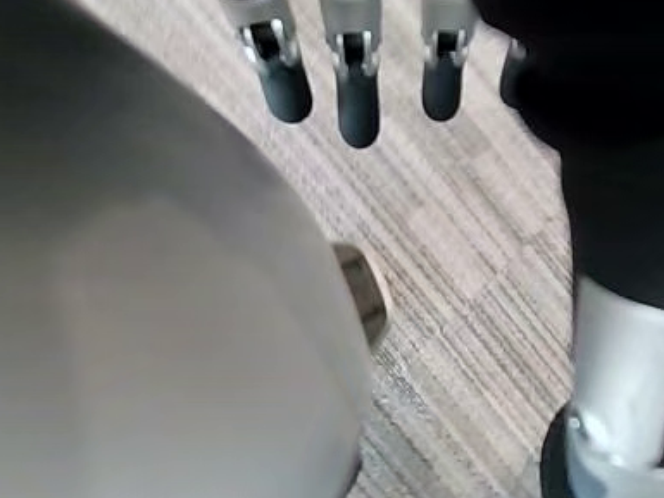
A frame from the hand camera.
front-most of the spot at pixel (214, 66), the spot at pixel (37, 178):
the spot at pixel (37, 178)
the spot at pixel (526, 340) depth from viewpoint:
51.4 centimeters
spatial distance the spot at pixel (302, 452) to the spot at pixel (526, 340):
45.2 centimeters
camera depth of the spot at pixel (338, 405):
12.9 centimeters
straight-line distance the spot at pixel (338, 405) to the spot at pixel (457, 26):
9.8 centimeters
